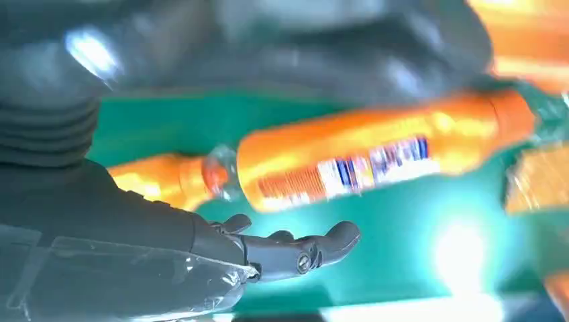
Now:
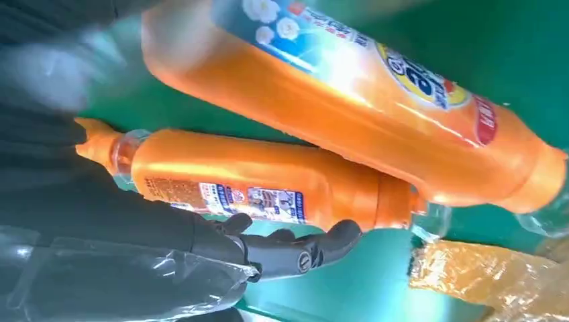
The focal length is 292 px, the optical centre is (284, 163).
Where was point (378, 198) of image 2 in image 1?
[499, 113]
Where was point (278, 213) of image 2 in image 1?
[401, 167]
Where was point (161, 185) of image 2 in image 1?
[276, 183]
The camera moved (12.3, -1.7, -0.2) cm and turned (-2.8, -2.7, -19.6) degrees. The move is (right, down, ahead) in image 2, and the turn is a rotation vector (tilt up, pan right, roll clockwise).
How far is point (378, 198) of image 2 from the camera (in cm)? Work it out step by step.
In image 1: (499, 113)
Lens distortion: small
With the camera's turn undone = (499, 113) rotated by (2.8, 2.7, 19.6) degrees = (529, 177)
Shift in x = 529 − 378 = 151 px
Pixels from centre = 529 − 284 = 245 px
Depth = (focal length × move right − pixels from centre × move ahead) ÷ shift = (292 × 12.3 − 245 × (-0.2)) ÷ 151 = (3591.6 − (-49)) ÷ 151 = 3640.6 ÷ 151 = 24.1 cm
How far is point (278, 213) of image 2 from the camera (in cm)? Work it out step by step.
In image 1: (401, 167)
Lens distortion: small
With the camera's turn undone = (401, 167) rotated by (2.8, 2.7, 19.6) degrees = (411, 195)
Shift in x = 411 − 278 = 133 px
Pixels from centre = 411 − 284 = 127 px
Depth = (focal length × move right − pixels from centre × move ahead) ÷ shift = (292 × 12.3 − 127 × (-0.2)) ÷ 133 = (3591.6 − (-25.4)) ÷ 133 = 3617 ÷ 133 = 27.2 cm
